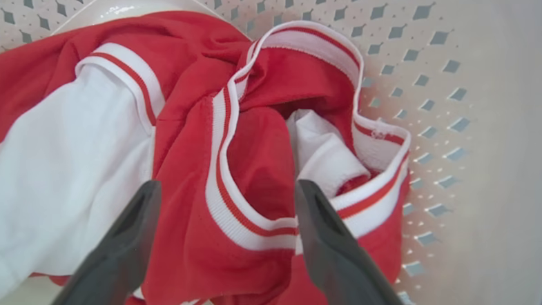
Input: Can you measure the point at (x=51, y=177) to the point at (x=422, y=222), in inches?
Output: about 6.7 in
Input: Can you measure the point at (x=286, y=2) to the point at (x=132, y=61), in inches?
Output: about 3.8 in
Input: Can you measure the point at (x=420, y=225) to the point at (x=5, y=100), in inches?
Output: about 8.1 in
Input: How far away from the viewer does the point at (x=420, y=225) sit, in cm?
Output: about 14.9 cm
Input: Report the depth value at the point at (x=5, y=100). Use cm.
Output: about 15.2 cm
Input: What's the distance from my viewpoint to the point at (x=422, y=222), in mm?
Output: about 149 mm
